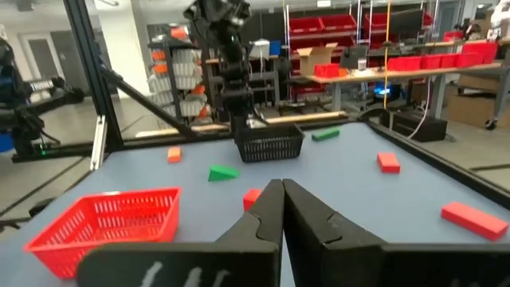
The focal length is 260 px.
Would 'it's to the left of the magenta-red block at x=247, y=198' be a correct hint for locating the red block at x=459, y=214 in this photo?
Answer: no
Of left or right, which half of the picture contains the red block at x=459, y=214?
Answer: right
